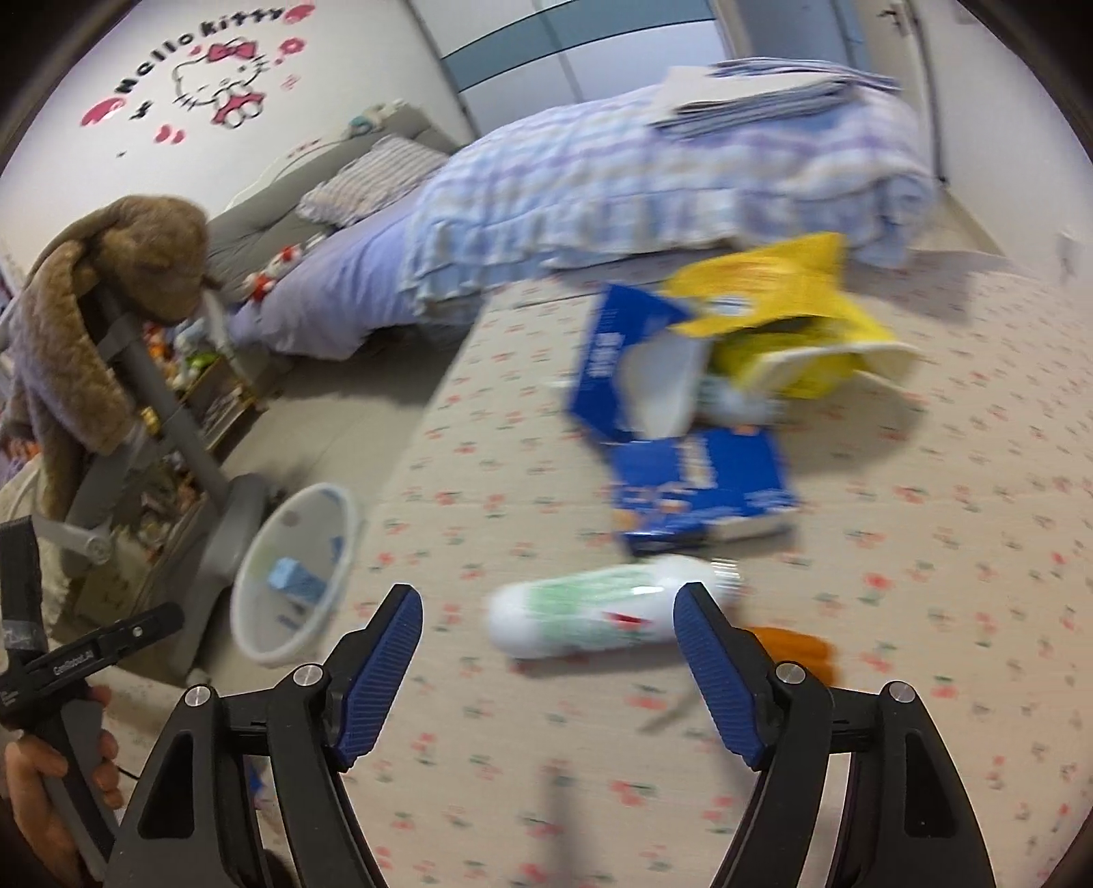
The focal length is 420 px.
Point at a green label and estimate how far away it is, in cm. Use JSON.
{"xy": [596, 602], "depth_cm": 17.6}
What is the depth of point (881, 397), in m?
0.217
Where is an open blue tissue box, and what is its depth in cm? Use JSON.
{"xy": [629, 369], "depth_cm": 22.8}
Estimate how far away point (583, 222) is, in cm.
36.2
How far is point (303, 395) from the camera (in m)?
1.337
